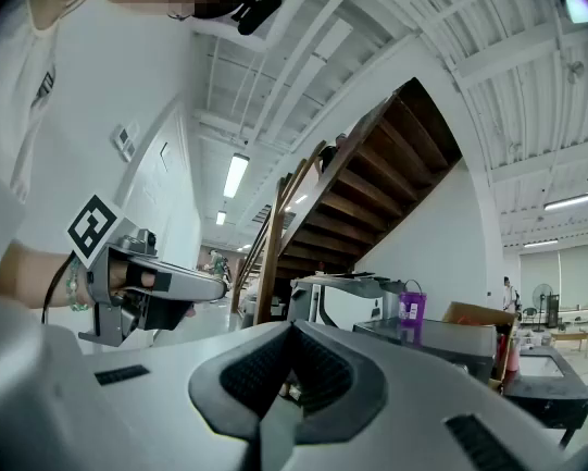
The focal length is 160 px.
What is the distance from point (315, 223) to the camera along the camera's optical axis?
5.798 ft

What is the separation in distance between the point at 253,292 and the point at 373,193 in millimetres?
1976

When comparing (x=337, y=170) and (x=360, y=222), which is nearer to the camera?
(x=337, y=170)

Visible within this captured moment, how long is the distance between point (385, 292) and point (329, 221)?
0.965m

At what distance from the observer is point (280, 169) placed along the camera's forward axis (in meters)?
2.245

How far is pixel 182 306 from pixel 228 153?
2.552m

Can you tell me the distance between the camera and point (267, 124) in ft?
4.766

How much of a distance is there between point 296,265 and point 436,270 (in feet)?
5.759

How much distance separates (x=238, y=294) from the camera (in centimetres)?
357.6

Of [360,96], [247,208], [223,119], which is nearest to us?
[360,96]

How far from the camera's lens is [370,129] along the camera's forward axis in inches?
42.97

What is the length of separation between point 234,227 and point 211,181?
2.011 m

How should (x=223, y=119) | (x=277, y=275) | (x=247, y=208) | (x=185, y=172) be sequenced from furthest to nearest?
1. (x=247, y=208)
2. (x=277, y=275)
3. (x=185, y=172)
4. (x=223, y=119)

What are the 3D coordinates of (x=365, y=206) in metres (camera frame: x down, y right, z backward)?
(-0.347, 0.837, -1.807)

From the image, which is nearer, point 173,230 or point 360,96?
point 360,96

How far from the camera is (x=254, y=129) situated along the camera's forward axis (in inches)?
55.50

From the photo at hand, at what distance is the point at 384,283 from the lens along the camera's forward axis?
1.500 meters

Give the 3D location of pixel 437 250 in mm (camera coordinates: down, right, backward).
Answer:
(160, 1599, -1468)

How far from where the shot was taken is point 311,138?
4.923 feet

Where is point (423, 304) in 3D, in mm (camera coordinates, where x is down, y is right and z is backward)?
(374, 712, -717)

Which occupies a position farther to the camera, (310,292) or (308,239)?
(308,239)

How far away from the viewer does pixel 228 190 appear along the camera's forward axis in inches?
100.63

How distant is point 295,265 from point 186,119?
6.924 ft
